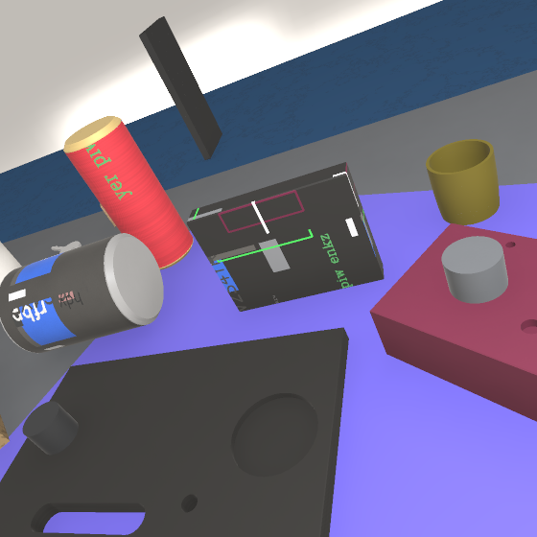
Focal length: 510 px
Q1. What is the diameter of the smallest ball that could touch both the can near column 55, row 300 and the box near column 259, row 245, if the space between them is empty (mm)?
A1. 73

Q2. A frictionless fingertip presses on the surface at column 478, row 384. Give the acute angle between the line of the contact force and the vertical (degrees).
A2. 90

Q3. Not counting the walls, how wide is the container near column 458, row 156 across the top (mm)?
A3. 38

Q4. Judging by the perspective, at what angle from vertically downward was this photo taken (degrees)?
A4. 57

